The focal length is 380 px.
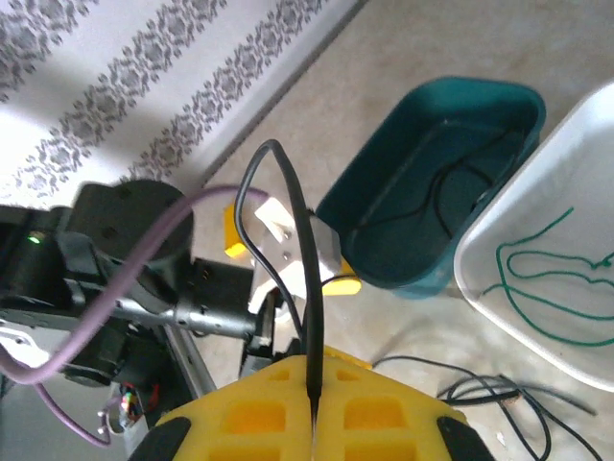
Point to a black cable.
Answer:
(309, 289)

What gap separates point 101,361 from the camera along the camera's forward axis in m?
0.441

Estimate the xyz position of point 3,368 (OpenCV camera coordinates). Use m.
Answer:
(-0.147, 0.065, 0.181)

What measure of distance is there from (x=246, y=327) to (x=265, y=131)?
1.651 feet

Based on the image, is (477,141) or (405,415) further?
(477,141)

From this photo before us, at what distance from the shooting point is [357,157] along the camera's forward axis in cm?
43.0

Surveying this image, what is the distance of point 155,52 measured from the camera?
0.638 metres

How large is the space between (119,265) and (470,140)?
39.6 cm

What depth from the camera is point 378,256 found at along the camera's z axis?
0.429 meters

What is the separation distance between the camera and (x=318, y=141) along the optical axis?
600 millimetres

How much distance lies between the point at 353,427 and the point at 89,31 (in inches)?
27.80

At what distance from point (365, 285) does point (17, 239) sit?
1.040 ft

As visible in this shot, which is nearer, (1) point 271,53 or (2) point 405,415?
(2) point 405,415

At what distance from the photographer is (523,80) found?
44.3 centimetres

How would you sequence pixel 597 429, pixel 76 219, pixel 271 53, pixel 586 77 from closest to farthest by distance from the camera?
pixel 76 219, pixel 597 429, pixel 586 77, pixel 271 53

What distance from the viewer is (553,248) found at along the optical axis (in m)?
0.333

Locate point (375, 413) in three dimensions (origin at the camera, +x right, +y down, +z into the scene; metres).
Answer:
(0.013, 0.034, 0.072)

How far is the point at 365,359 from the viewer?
383 millimetres
